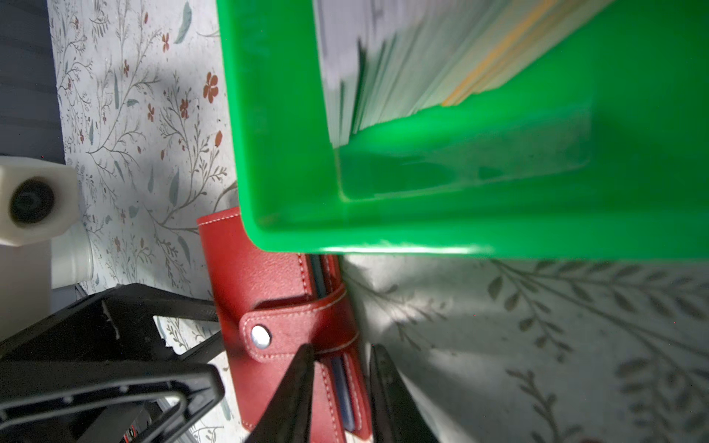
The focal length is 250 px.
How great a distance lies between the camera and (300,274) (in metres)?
0.10

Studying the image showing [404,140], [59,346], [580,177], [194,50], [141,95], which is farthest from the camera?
[141,95]

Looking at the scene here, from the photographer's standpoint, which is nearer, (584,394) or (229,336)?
(584,394)

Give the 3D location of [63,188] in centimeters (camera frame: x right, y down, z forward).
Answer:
(-13.6, -1.3, 12.1)

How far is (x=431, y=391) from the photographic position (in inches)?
3.54

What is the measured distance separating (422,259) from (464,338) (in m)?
0.03

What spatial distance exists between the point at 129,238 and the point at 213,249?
219 millimetres

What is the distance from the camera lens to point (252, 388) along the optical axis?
0.390 ft

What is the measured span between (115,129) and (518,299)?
1.160 ft

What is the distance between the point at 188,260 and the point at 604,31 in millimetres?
233

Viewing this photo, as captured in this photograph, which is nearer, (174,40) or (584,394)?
(584,394)

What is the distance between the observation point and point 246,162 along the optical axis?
72mm

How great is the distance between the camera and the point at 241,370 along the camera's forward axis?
0.12 m

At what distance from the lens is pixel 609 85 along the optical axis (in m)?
0.06

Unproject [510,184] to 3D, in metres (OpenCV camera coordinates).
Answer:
(0.047, -0.008, 0.069)

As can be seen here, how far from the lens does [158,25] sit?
180mm

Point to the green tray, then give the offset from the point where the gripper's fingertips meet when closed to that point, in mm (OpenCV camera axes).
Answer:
(460,227), offset (21, -49, -52)

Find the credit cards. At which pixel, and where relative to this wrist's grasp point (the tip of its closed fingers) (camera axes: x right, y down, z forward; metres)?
(403, 69), offset (0.013, -0.078, -0.045)

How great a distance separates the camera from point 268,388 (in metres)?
0.11
